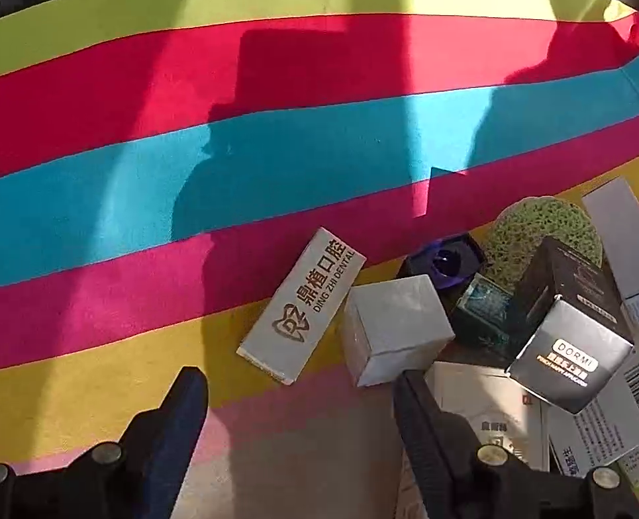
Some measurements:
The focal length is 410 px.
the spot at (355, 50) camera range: 21.9 centimeters
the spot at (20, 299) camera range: 15.6 centimeters
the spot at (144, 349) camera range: 16.8 centimeters
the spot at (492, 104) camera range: 26.7 centimeters
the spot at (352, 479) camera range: 15.0 centimeters
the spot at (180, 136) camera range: 19.1 centimeters
